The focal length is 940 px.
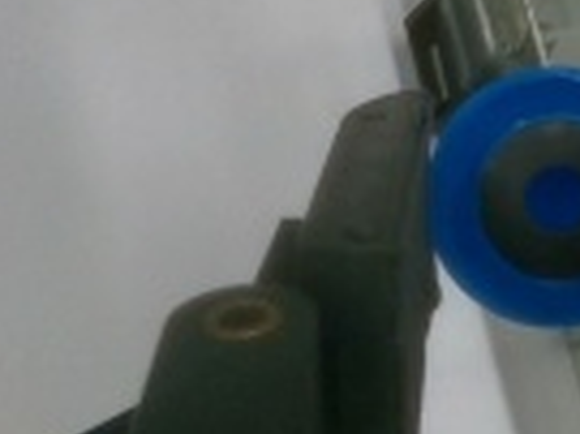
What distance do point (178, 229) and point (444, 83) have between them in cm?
6.0

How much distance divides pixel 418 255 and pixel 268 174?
4.50 inches

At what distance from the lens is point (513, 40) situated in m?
0.161

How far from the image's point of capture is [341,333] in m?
0.074

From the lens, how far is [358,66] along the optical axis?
20.0 cm

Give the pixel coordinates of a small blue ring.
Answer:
(556,195)

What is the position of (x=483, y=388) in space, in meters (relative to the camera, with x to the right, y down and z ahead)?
(0.038, 0.033, 0.182)

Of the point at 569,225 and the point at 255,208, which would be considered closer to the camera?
the point at 569,225

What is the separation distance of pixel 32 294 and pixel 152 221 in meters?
0.025

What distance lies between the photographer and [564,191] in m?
0.084

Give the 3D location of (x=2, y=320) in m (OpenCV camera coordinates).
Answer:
(-0.051, 0.018, 0.187)

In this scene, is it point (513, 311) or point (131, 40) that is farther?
point (131, 40)

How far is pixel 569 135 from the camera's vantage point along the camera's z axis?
3.27 inches

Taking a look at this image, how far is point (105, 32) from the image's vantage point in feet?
0.666

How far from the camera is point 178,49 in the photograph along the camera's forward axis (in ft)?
0.662

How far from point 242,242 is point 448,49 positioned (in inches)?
2.19

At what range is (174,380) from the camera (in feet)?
0.218
